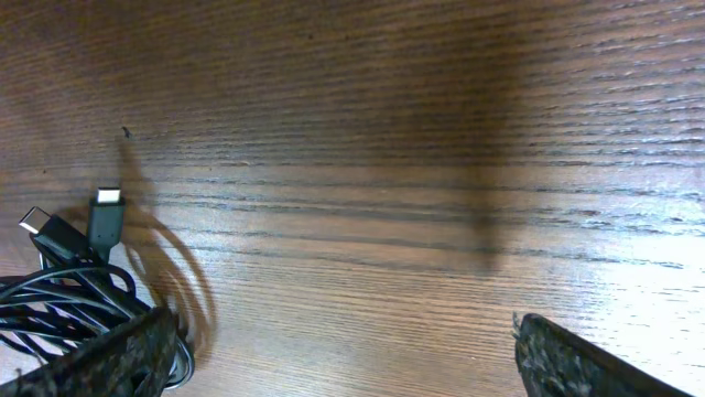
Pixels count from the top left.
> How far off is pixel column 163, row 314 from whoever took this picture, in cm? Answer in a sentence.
Looking through the camera, pixel column 163, row 314 is about 8.9 cm away.
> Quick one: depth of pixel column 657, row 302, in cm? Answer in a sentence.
The distance between the lens and pixel column 657, row 302 is 9.7 cm.
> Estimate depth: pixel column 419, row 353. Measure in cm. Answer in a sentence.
From where the picture was taken, pixel column 419, row 353 is about 13.5 cm away.
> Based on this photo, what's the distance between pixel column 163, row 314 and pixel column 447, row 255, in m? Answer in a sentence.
The segment joining pixel column 163, row 314 and pixel column 447, row 255 has a length of 0.081 m.
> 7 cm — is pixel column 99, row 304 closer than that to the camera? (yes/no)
No.
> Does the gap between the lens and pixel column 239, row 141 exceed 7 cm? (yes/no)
Yes.
